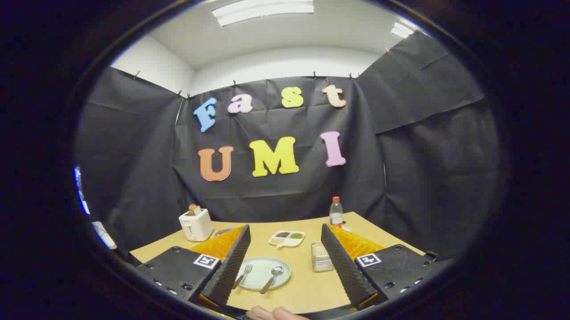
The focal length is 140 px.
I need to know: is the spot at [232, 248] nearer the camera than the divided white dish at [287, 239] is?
Yes.
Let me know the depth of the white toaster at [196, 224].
51.1 cm.
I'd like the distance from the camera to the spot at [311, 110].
111.1 cm.
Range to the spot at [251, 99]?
110.6 cm.
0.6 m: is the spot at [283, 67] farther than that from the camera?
Yes.
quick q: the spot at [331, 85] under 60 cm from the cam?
No.
